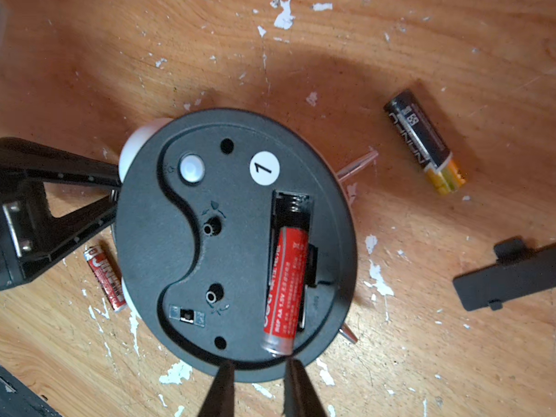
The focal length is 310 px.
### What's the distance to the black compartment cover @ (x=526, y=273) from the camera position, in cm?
14.3 centimetres

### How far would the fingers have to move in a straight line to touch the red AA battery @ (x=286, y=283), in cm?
3.5 centimetres

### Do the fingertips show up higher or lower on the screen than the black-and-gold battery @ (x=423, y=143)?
Lower

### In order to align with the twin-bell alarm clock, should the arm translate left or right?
Left

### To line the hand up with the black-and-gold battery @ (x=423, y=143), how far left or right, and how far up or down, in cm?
7.3 centimetres right and 4.8 centimetres up

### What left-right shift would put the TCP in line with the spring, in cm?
1.2 centimetres right

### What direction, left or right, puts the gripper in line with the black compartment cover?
Right

